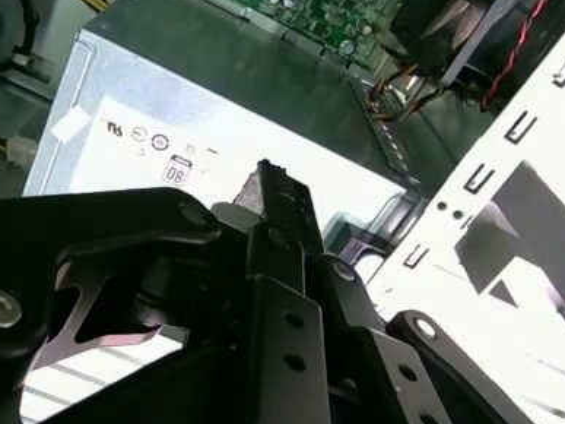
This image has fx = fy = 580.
What distance separates the spot at (170, 10) from the spot at (123, 201) in cm?
Roughly 19.4 cm.
quick q: the spot at (158, 372) under 3.4 cm from the cam?
nope
Which one is deeper in the image, the spot at (123, 201) or the spot at (170, 10)?
The spot at (170, 10) is further away.
Distance from the spot at (91, 236) to the spot at (463, 300) in cm?
It's about 40.5 cm.
What's the length of the vector from the spot at (158, 372) to the spot at (237, 34) in cm?
That's roughly 25.4 cm.
The spot at (237, 34) vs the spot at (231, 91), which is nearer the lens?
The closer one is the spot at (231, 91).
From the viewpoint of this shot, is the spot at (463, 300) under 30 cm away?
nope
